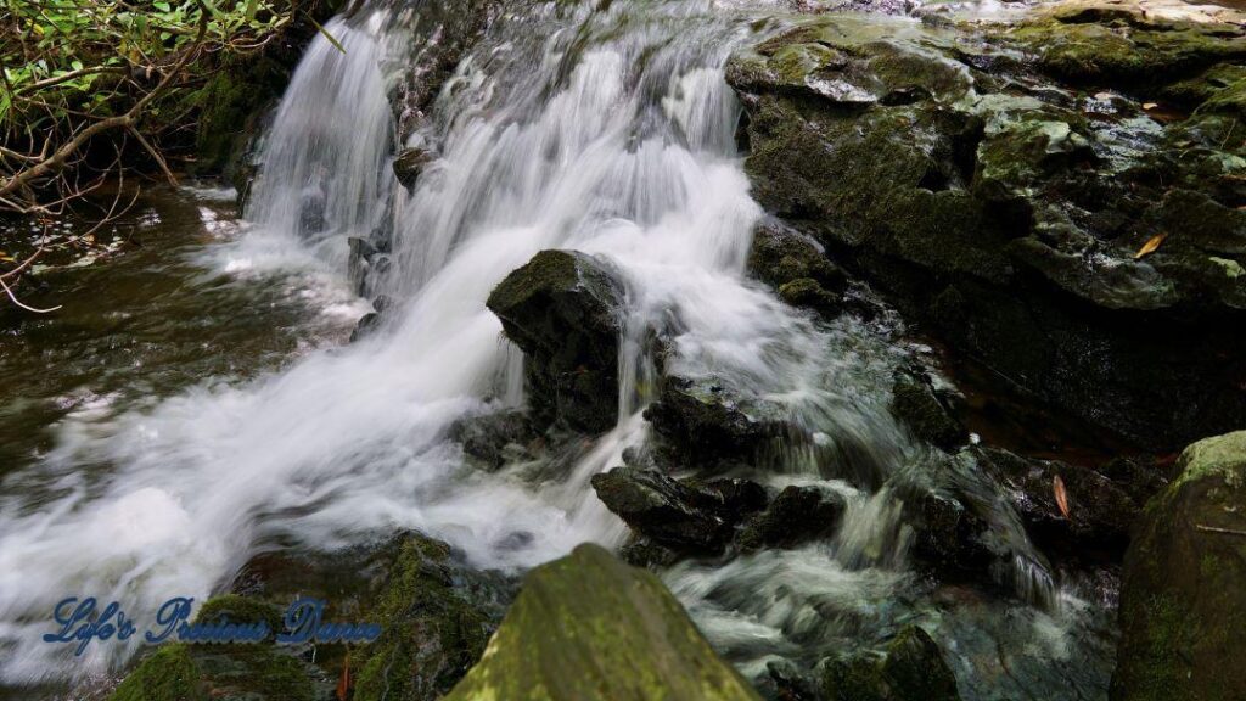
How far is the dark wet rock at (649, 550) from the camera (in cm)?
389.1
